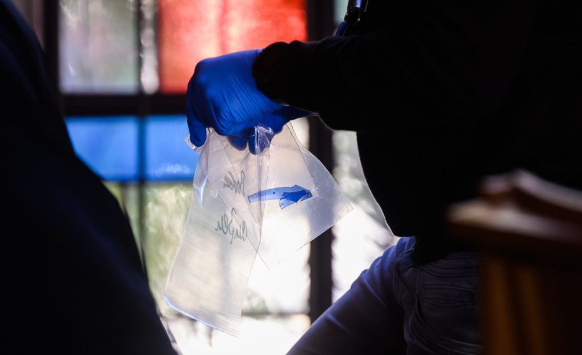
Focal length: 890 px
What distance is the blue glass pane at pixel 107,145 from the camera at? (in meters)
2.03
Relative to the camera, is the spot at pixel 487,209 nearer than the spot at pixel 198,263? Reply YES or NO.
YES
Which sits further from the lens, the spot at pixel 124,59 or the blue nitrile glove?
spot at pixel 124,59
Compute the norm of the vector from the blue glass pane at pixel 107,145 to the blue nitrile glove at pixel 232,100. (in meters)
1.01
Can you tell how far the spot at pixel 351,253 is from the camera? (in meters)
2.00
